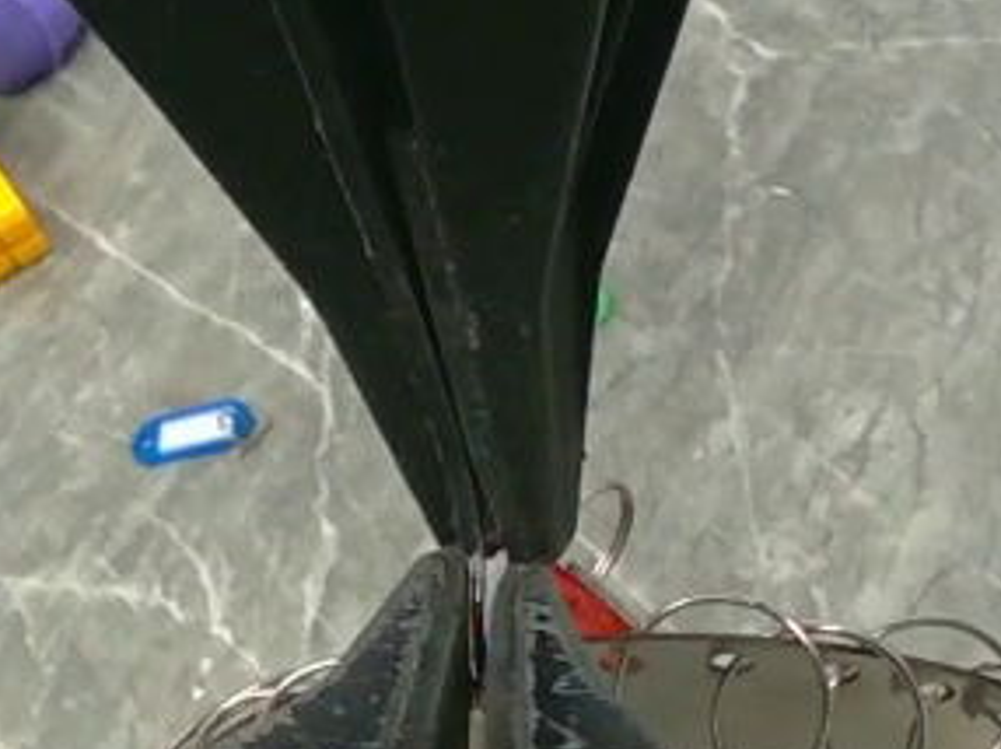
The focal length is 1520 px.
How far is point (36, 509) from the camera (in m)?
0.56
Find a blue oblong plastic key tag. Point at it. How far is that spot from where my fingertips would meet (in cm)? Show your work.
Where the fingertips would meet: pixel (487, 593), depth: about 14.9 cm
Blue oblong plastic key tag: pixel (218, 425), depth: about 56.1 cm
Forward = object depth - fingertip depth = 56.1 - 14.9 = 41.2 cm
Right of the fingertips: about -11.7 cm
Down from the fingertips: about -1.4 cm
Distance = sqrt(forward^2 + right^2 + down^2) = sqrt(41.2^2 + (-11.7)^2 + (-1.4)^2) = 42.9 cm
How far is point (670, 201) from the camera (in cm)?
59.0
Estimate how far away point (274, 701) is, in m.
0.47
